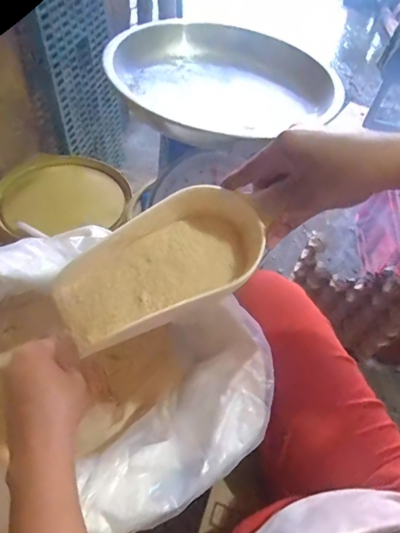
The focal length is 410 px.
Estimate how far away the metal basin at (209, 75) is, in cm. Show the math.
Edge pixels: (103, 69), (344, 99)
True size ≈ 33.5 cm
Size in the image = √((344 − 103)² + (99 − 69)²) = 243 px
Depth = focal length × true size ÷ size in the image = 410 × 33.5 ÷ 243 = 56.5 cm
